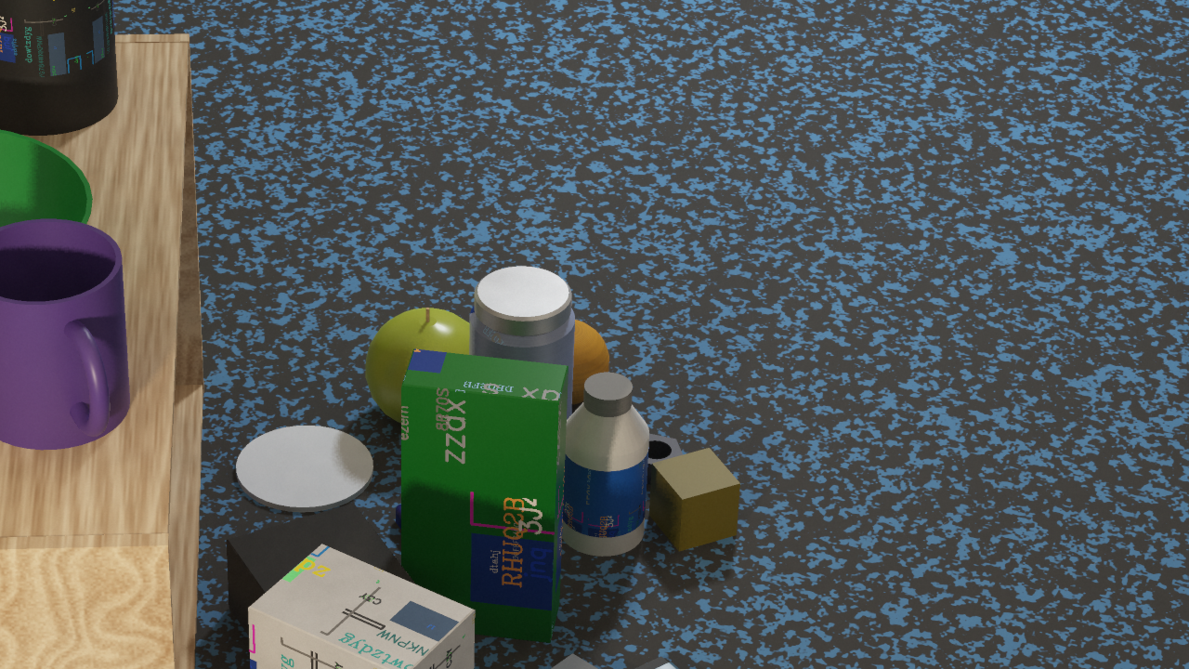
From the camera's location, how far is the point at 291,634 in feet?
5.46

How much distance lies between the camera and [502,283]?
2012mm

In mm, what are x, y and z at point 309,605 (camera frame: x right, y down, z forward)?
(-150, 143, 1675)

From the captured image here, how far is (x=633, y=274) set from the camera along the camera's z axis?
2275 mm

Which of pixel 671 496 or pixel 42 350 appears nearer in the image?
pixel 42 350

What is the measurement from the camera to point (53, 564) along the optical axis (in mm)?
1564

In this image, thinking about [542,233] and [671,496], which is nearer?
[671,496]

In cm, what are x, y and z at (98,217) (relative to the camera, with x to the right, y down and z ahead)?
(-28.3, -6.7, 180.8)

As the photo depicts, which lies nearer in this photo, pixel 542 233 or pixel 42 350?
pixel 42 350

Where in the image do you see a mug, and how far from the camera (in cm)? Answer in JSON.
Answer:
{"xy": [61, 338], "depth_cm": 158.9}

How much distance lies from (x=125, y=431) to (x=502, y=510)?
31.0 cm

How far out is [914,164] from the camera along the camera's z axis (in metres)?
2.41

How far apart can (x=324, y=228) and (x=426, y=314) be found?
0.845 ft

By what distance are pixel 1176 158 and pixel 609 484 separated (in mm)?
677

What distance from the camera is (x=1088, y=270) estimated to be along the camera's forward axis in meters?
2.30

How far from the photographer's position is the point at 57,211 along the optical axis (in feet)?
5.76

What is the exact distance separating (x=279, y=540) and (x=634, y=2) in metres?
0.83

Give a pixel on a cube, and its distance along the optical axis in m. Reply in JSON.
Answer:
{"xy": [694, 499], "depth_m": 1.994}

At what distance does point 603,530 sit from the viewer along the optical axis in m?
1.99
